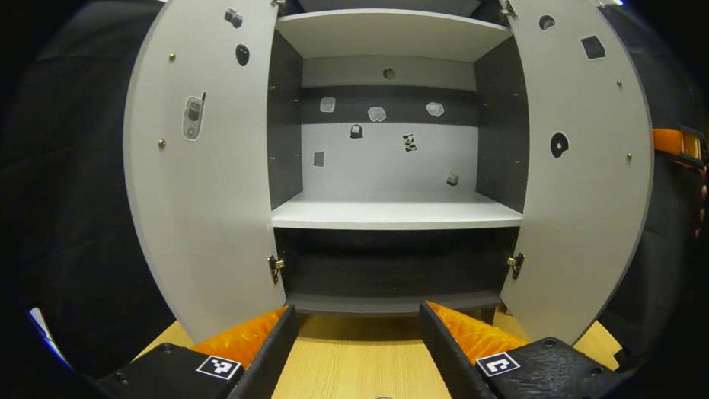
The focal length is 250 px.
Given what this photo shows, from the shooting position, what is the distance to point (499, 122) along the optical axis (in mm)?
451

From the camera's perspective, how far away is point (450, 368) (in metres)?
0.078

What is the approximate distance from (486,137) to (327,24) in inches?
18.63

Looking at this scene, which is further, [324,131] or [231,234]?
[324,131]

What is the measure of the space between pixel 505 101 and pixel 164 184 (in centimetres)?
58.7

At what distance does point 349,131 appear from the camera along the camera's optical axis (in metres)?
0.604

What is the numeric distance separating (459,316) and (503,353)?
0.049 metres

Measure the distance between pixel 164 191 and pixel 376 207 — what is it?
375 mm

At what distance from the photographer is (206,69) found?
18.7 centimetres

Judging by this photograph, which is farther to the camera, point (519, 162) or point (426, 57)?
point (426, 57)

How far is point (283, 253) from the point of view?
454 mm

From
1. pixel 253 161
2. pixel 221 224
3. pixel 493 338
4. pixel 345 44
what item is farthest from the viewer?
pixel 345 44

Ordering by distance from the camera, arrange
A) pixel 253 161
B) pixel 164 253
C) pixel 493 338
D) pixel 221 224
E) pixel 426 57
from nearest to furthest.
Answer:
1. pixel 493 338
2. pixel 164 253
3. pixel 221 224
4. pixel 253 161
5. pixel 426 57

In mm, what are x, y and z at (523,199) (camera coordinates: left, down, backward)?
(-311, -1, -372)

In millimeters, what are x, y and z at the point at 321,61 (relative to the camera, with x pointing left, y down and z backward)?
(90, -419, -549)

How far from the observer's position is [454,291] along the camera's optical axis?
0.450m

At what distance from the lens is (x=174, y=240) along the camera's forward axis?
173mm

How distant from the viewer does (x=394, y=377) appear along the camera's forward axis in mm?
350

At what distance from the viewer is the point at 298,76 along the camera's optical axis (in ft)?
1.745

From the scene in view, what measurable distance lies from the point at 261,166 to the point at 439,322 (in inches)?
13.07

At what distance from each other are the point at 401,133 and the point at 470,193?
0.842 feet

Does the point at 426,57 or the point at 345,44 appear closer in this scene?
the point at 345,44

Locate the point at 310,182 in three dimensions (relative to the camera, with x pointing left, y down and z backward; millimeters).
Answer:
(119, -53, -649)
